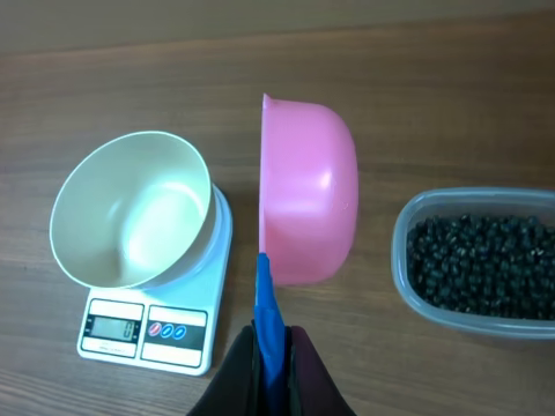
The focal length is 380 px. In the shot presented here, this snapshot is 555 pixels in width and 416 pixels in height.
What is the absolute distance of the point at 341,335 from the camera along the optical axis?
0.368 meters

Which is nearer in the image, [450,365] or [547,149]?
[450,365]

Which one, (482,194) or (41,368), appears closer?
(482,194)

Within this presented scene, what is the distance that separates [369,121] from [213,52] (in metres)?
0.270

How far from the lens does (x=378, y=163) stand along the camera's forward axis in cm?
43.6

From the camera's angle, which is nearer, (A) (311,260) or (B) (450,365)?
(A) (311,260)

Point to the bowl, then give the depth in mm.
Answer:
[128,225], 424 mm

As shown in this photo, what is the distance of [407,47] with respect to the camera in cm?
49.7

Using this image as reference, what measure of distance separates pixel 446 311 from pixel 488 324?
0.097ft

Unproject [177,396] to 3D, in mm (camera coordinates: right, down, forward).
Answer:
(-101, 190, 374)

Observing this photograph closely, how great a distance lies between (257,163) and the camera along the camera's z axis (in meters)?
0.469

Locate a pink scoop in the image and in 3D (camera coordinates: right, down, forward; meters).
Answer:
(309, 191), at (0.009, -0.005, 0.110)

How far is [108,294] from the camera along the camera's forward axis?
41.0 cm

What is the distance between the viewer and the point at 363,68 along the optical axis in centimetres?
49.7

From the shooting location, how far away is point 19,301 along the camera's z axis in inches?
17.95

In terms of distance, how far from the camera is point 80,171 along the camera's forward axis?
387mm

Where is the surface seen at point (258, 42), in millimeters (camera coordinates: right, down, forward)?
(-29, -248, 557)

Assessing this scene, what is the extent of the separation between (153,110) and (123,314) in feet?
0.968

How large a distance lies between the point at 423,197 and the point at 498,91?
21.7 cm
